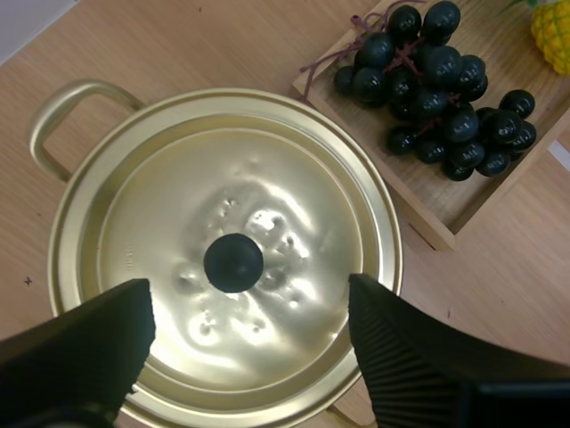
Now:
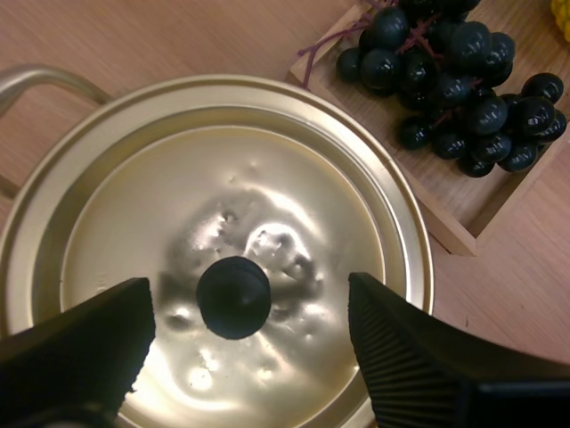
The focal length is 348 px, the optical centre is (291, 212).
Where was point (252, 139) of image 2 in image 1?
[254, 140]
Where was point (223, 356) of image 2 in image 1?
[222, 314]
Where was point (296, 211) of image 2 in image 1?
[287, 200]
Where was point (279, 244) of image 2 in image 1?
[272, 226]
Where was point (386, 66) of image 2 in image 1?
[374, 82]
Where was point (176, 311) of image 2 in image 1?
[186, 274]
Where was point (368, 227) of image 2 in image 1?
[348, 216]
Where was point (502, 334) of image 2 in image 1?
[482, 326]
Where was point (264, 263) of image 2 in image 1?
[259, 240]
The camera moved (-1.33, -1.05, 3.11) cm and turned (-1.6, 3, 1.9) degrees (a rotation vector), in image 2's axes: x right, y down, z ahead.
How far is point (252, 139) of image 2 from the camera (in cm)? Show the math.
Match in image 1: (254, 140)
Lens distortion: small
Without the rotation = (254, 140) rotated by (1.6, -3, -1.9) degrees = (233, 131)
Disparity in x = 233 - 252 = -19 px
Pixels from centre = 233 - 291 = -58 px
Depth = (focal length * move right - pixels from centre * move ahead) / disparity = (348 * (-1.33) - (-58) * 3.11) / (-19) = (-462.84 - (-180.38)) / (-19) = -282.46 / (-19) = 14.9 cm
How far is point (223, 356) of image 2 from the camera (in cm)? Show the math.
Match in image 1: (222, 314)
Lens distortion: small
Without the rotation = (222, 314) rotated by (1.6, -3, -1.9) degrees = (207, 307)
Disparity in y = 307 - 356 = -49 px
Pixels from centre = 307 - 212 = 95 px
Depth = (focal length * move down - pixels from centre * move ahead) / disparity = (348 * (-1.05) - 95 * 3.11) / (-49) = (-365.4 - 295.45) / (-49) = -660.85 / (-49) = 13.5 cm
